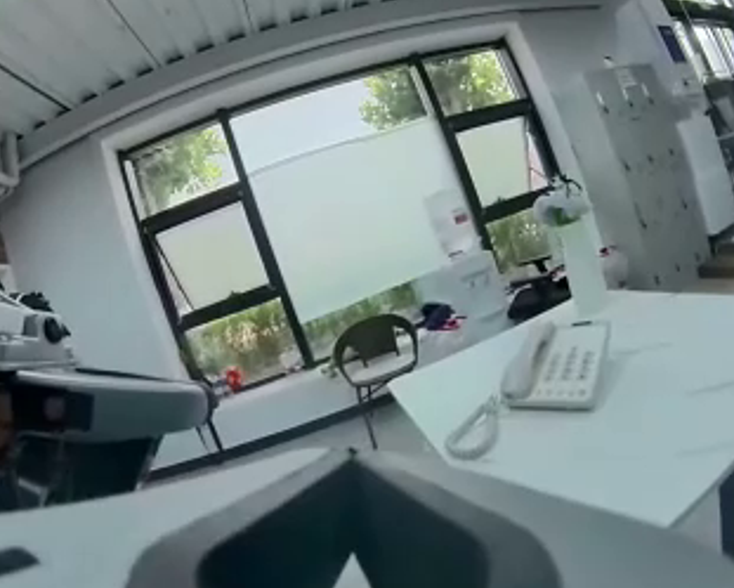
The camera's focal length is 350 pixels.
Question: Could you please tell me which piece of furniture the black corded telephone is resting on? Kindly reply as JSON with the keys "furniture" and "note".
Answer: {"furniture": "table", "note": "The corded telephone is white, not black."}

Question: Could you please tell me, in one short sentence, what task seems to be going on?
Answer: No clear task is visible, as the gripper is not holding anything and may just be moving through the room.

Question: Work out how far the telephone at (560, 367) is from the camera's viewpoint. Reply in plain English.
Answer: About 0.56 metres.

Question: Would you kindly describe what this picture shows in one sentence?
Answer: It is a tilted view of an office-like room with a white table holding a corded telephone, a chair near a large dark-framed window, and grey lockers on the right, with part of the gripper at the bottom.

